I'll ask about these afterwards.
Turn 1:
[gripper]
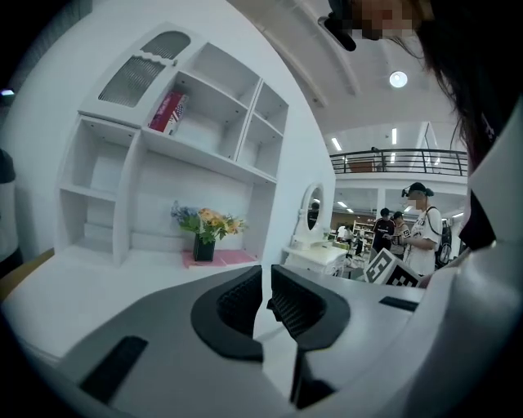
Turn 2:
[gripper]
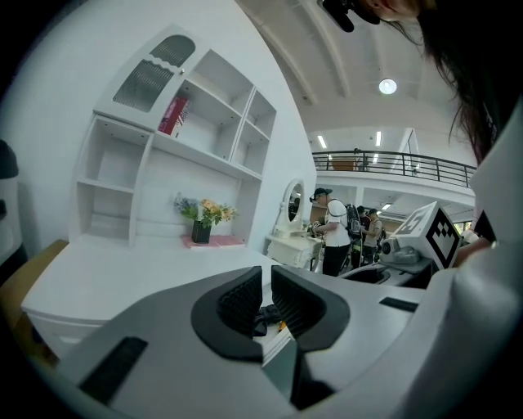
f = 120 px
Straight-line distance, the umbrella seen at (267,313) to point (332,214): 1.2 meters.
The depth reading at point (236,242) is 0.9 meters.
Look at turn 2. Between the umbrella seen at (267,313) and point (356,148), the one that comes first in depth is the umbrella seen at (267,313).
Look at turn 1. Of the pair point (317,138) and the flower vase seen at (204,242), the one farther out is point (317,138).
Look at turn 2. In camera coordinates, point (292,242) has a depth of 1.4 meters.
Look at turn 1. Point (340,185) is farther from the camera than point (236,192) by 2.9 meters.
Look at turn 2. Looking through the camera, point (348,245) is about 1.2 meters away.
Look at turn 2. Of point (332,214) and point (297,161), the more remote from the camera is point (297,161).
